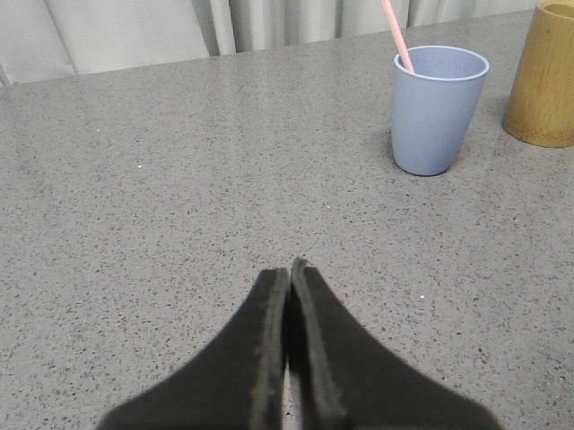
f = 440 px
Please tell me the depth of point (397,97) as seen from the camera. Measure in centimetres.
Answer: 39.4 cm or so.
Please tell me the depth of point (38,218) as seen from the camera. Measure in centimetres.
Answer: 39.8 cm or so.
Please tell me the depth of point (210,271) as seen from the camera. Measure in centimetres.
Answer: 34.1 cm or so.
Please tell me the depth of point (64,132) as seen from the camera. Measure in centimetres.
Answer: 51.9 cm or so.
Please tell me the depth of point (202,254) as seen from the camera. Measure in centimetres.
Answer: 35.5 cm or so.
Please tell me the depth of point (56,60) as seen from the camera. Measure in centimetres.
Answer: 62.6 cm or so.
